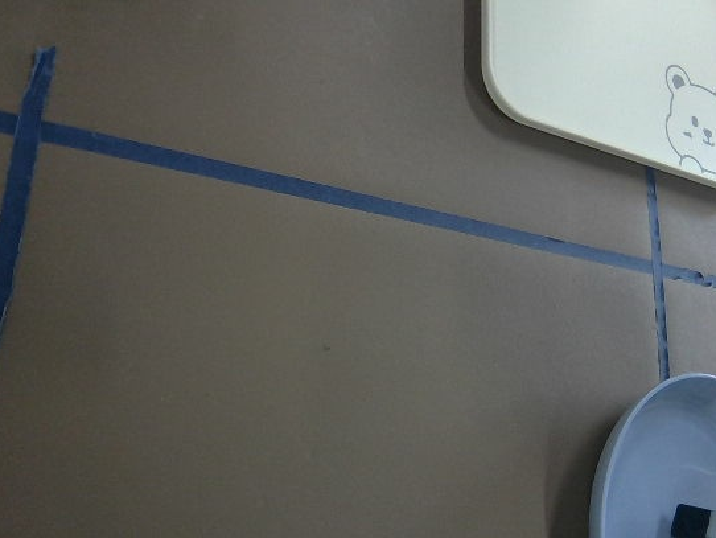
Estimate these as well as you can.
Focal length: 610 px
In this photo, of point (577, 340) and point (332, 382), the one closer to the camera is point (332, 382).
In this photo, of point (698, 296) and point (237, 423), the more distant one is point (698, 296).
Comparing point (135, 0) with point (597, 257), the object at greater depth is point (597, 257).
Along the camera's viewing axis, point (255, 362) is 29.4 centimeters out.
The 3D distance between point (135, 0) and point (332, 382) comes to 21.1 centimeters.
